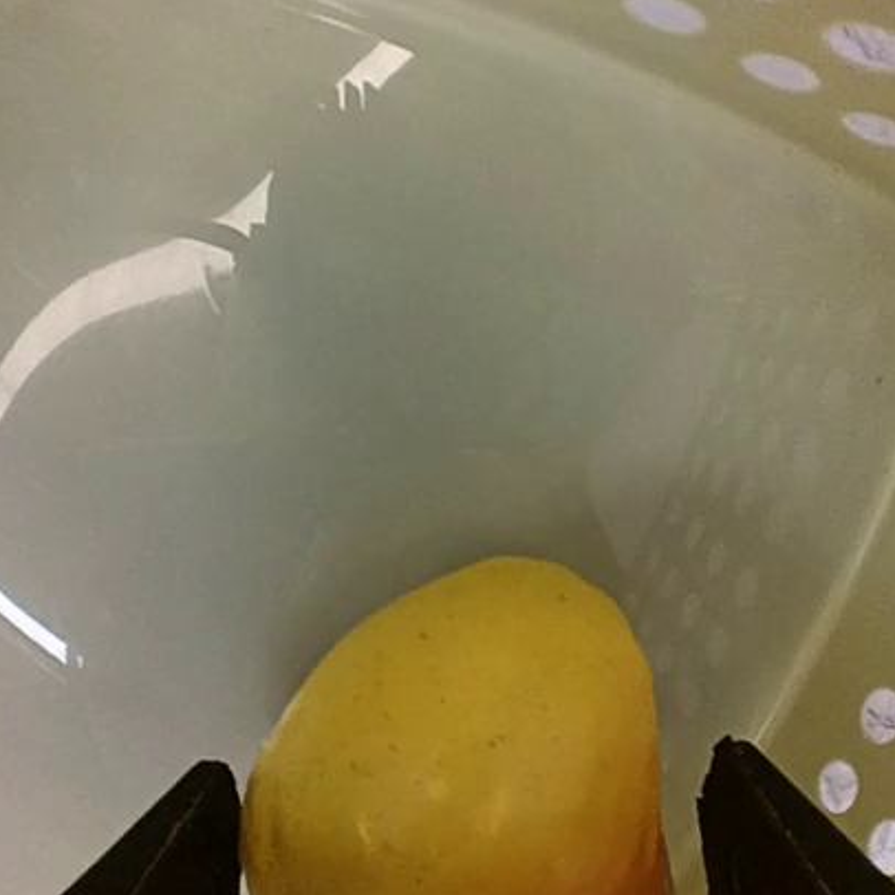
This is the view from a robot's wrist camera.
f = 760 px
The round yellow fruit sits 2.5 centimeters from the gripper's fingertips.
